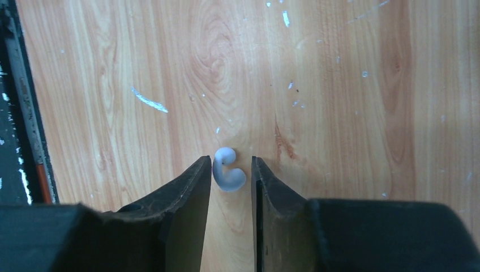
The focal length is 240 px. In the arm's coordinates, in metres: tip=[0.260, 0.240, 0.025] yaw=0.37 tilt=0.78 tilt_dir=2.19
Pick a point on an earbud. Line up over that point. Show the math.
Earbud: pixel (230, 179)
Where the gripper would land: (232, 160)
Error right in the image ≈ -0.001 m
Error up in the image ≈ -0.014 m
Image right, in the arm's axes = (cos(yaw), sin(yaw)) = (cos(0.37), sin(0.37)) = (0.932, 0.362)
Image up, in the arm's axes = (-sin(yaw), cos(yaw)) = (-0.362, 0.932)
Move = error right * image right + error up * image up = -0.001 * (0.932, 0.362) + (-0.014) * (-0.362, 0.932) = (0.004, -0.013) m
Goal = tip + move = (0.260, 0.240) + (0.004, -0.013) = (0.264, 0.227) m
Length of the move = sqrt(0.004^2 + (-0.013)^2) = 0.014 m
Lined up to begin with (within 0.02 m)? 0.014 < 0.02, so yes
